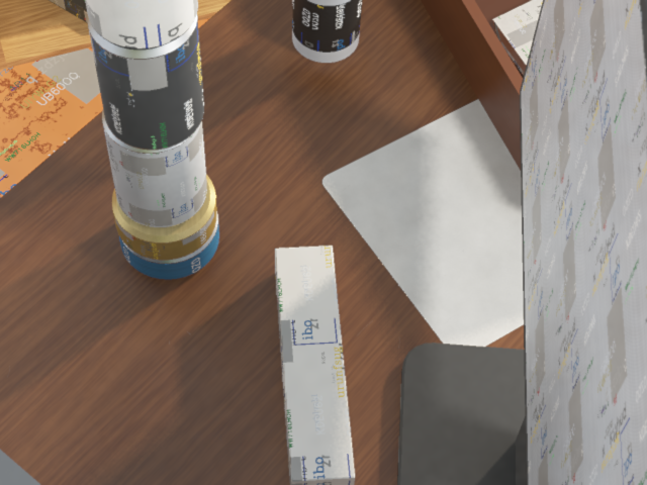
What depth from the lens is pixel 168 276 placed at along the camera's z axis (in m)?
1.079

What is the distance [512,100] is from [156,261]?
341 mm

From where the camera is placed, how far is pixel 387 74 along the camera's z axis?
121.6cm

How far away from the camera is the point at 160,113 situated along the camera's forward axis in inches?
35.41

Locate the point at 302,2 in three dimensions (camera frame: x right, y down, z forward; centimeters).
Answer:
(-1.9, -21.8, 116.5)

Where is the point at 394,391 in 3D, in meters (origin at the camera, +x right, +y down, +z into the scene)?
(0.058, 0.121, 1.040)

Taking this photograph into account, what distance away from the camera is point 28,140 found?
86.83 inches

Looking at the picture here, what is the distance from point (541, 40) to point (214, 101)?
1.151 ft

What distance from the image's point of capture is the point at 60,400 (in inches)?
40.40

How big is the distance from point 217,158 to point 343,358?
248mm

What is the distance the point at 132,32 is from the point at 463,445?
415mm

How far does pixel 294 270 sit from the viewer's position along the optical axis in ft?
3.452

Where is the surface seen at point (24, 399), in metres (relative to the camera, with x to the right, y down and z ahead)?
(-0.239, 0.126, 1.026)

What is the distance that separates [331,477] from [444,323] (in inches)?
7.28

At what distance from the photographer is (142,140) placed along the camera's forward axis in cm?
92.5

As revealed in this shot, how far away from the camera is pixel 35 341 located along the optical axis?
1054mm

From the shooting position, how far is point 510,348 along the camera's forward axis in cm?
106.5
